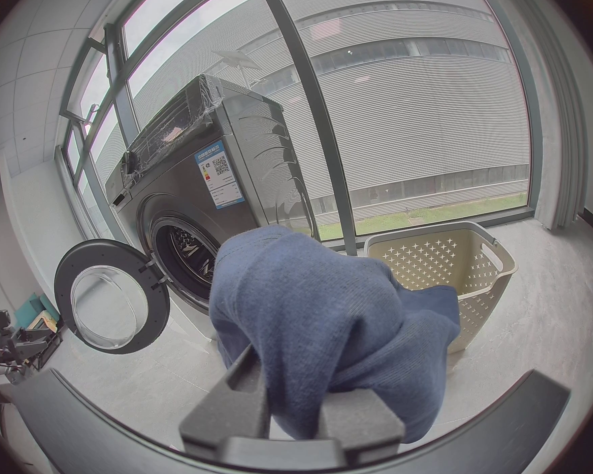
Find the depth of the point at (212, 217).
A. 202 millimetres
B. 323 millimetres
B

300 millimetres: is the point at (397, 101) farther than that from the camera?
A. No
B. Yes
B

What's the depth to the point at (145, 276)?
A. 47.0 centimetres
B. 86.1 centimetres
A

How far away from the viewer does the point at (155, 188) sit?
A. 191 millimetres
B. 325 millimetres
B

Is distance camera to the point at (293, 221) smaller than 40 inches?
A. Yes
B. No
A

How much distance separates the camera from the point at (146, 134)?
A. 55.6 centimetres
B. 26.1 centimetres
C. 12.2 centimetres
B

